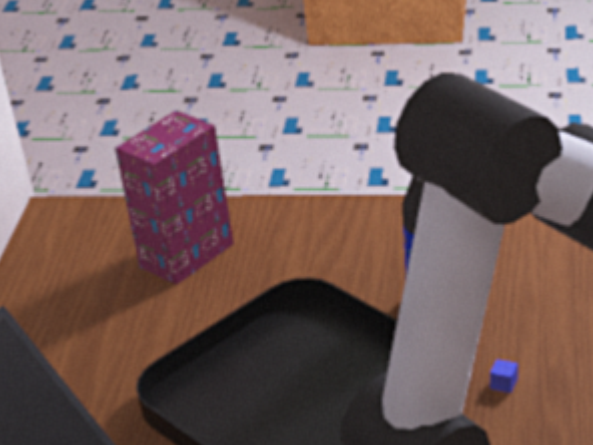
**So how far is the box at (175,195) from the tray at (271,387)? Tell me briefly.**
The 3D distance between the box at (175,195) and the tray at (271,387) comes to 0.27 m.

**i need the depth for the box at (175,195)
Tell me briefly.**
From the viewpoint of this photo, the box at (175,195) is 1.65 m away.

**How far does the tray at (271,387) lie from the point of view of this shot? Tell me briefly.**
From the lens, the tray at (271,387) is about 1.53 m away.

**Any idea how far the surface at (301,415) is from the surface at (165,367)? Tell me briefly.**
Measured point to point, the surface at (301,415) and the surface at (165,367) are 0.17 m apart.

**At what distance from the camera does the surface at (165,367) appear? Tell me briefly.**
The surface at (165,367) appears at a camera distance of 1.55 m.

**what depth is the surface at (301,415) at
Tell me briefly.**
The range from the camera to the surface at (301,415) is 1.48 m.

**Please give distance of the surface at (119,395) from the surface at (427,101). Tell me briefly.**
Taking depth into account, the surface at (119,395) and the surface at (427,101) are 0.60 m apart.

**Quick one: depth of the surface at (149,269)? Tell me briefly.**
The distance between the lens and the surface at (149,269) is 1.73 m.

